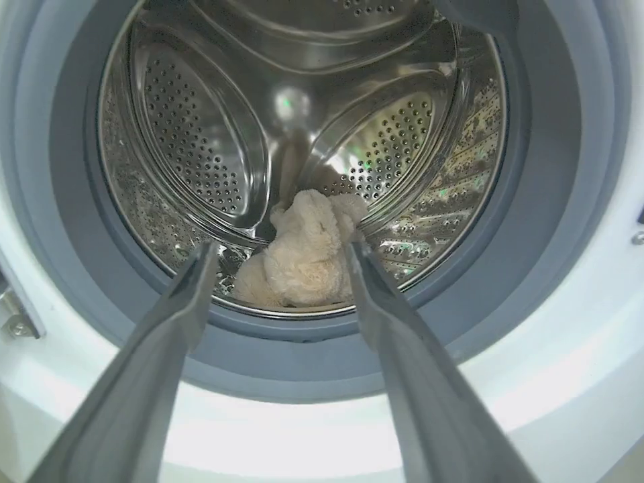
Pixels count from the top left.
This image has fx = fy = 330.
Prompt: Checking: how far is the grey gasket seen at (547, 201) from my camera right now? Answer in a sentence.
Response: The range from the camera to the grey gasket seen at (547, 201) is 0.208 meters.

Prompt: For the log: distance between point (67, 410) and the grey gasket seen at (547, 201)? Answer in a sentence.
Response: The 3D distance between point (67, 410) and the grey gasket seen at (547, 201) comes to 0.370 meters.

Prompt: distance camera point (291, 446)
Answer in a sentence.
Response: Point (291, 446) is at a depth of 0.302 meters.

Prompt: Tell me the distance from the camera to point (267, 89). Answer in a sentence.
Response: Point (267, 89) sits 0.485 meters from the camera.

Prompt: how much further is point (71, 188) than point (33, 138) from the cam
Answer in a sentence.
Response: Behind point (33, 138), at a greater camera distance, sits point (71, 188), by 0.034 meters.

Prompt: is point (456, 298) nearer to camera compared to point (56, 36)
Response: no

Prompt: Estimate depth: point (67, 410). Answer in a sentence.
Response: The distance between the lens and point (67, 410) is 0.234 meters.

